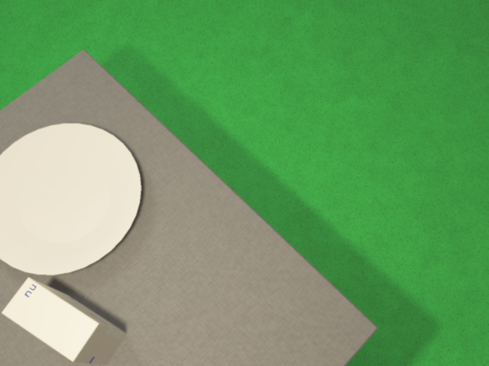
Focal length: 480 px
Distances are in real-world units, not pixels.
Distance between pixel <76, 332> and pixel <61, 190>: 26.4cm
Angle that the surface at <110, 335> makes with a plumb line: 0 deg
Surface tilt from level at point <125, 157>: 24 deg
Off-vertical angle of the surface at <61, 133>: 65 deg
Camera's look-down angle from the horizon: 68 deg
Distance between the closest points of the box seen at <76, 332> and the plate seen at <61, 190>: 2.6cm
